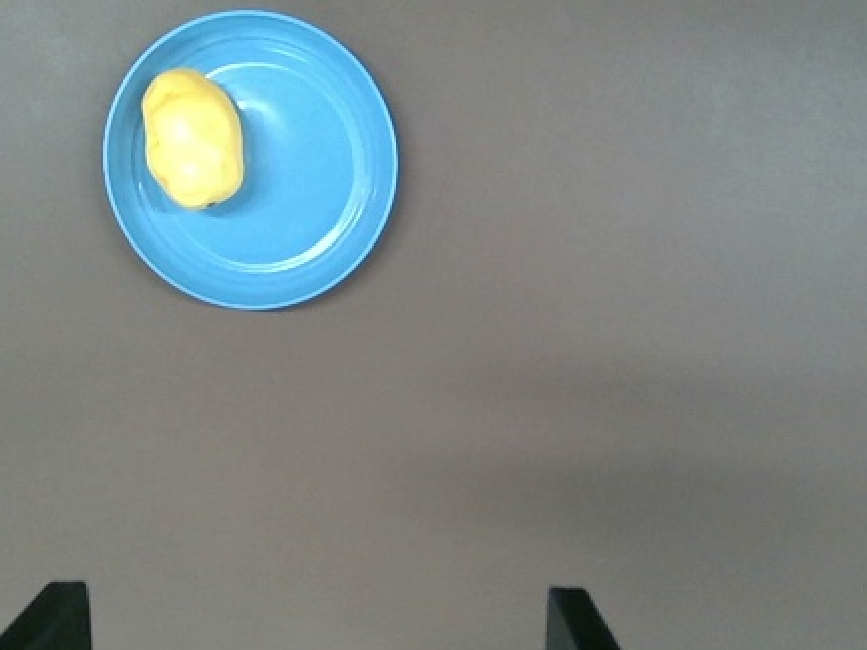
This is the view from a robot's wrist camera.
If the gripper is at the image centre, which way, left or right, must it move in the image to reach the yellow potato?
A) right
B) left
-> B) left
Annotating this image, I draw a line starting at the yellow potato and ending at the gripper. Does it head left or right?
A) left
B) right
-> B) right
